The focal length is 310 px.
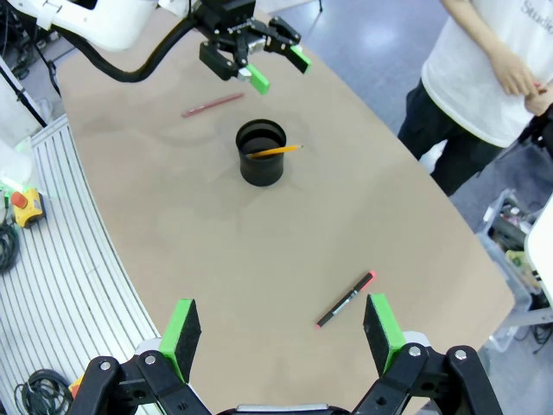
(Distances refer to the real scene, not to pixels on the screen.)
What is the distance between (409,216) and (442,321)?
0.692ft

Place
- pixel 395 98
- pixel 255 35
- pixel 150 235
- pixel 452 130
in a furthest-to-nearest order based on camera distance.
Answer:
pixel 395 98, pixel 452 130, pixel 150 235, pixel 255 35

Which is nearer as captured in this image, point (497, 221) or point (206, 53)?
point (206, 53)

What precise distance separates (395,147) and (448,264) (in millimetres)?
265

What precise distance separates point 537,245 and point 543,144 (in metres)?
1.92

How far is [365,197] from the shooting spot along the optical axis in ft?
1.91

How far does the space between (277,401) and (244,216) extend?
327 mm

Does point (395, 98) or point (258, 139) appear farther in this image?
point (395, 98)

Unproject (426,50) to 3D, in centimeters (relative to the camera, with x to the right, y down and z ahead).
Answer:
(121.3, -133.3, 210.1)

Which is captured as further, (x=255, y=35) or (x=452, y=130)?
(x=452, y=130)

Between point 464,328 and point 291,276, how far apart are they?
0.35 m

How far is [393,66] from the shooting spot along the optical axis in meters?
1.99

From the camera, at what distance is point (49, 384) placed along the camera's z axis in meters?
0.52

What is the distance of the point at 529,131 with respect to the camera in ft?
5.62

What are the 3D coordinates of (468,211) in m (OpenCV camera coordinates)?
(1.097, -0.022, 1.566)

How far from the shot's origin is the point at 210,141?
613mm

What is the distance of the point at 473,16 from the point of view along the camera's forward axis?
1.523ft

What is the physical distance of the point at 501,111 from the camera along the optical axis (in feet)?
1.99

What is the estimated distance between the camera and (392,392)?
7.7 centimetres

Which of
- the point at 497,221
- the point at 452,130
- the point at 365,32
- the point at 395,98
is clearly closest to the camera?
the point at 452,130

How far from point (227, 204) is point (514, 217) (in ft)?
5.06

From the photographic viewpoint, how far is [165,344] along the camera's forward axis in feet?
0.35

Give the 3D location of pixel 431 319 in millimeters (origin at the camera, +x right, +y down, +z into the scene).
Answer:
(282, 190, 504)
